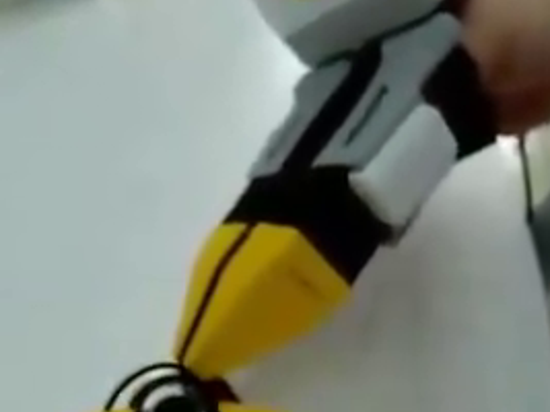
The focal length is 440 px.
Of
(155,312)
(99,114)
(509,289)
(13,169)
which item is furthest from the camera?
(99,114)

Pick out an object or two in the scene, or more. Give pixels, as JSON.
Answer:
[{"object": "thin black rubber ring", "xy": [136, 384]}]

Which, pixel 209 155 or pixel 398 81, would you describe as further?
pixel 209 155

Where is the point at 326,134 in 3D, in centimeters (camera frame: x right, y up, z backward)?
(1.7, 2.2, -13.9)

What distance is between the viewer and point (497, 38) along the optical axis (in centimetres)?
14.3

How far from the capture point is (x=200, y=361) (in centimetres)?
11.2

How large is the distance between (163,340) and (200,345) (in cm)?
5.5

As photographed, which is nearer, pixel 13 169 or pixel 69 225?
pixel 69 225

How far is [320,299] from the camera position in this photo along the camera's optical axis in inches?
4.43

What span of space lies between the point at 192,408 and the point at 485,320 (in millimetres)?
134

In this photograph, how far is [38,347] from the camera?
0.483 feet

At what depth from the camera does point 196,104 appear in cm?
30.6

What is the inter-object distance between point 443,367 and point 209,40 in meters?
0.368

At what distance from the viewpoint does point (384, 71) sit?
0.438 feet

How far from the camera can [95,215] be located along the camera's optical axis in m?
0.209

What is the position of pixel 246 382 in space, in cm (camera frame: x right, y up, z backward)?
(-0.8, -6.3, -14.9)

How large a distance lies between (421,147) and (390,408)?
0.094 m

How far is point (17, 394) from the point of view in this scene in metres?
0.130
